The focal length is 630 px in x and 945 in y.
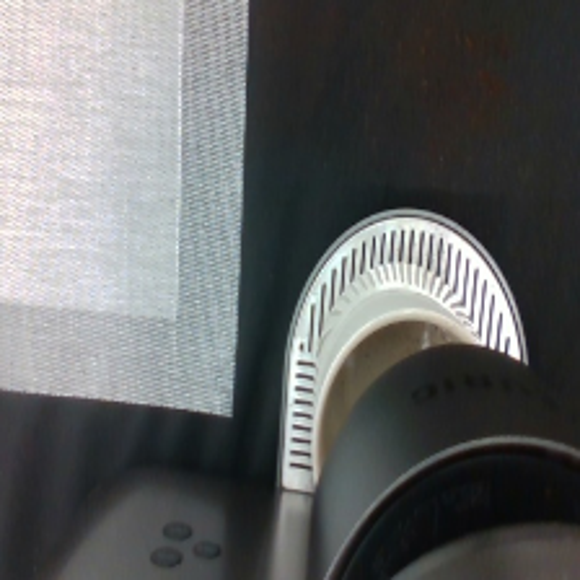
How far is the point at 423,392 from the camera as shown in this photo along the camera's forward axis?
0.184 metres

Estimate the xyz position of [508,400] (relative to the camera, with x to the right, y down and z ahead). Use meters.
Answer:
(0.055, 0.019, 0.169)

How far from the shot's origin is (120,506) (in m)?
0.379

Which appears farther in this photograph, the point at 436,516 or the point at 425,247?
the point at 425,247

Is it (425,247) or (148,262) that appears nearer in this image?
(425,247)

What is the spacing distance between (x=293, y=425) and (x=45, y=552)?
0.627ft

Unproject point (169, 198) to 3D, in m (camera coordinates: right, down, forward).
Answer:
(-0.086, -0.041, 0.419)

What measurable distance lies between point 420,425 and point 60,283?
326 mm

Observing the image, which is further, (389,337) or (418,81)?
(418,81)

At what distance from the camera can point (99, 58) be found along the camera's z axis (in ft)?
1.352

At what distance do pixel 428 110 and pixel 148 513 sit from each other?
0.235 metres

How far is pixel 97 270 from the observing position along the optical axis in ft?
1.404

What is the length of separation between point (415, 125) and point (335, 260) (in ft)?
0.254

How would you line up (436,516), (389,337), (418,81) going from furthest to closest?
(418,81) → (389,337) → (436,516)

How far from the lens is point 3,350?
43.8 cm

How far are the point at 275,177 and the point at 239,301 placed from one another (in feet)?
0.197

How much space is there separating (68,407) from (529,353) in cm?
30.8

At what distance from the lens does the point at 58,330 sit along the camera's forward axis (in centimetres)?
43.4

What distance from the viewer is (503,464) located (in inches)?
5.91

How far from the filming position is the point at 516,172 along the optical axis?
40.0 centimetres

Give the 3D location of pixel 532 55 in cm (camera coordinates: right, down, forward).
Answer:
(14.2, -9.6, 39.2)

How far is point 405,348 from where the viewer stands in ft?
1.226

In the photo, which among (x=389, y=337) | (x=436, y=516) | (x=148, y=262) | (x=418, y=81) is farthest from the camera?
(x=148, y=262)
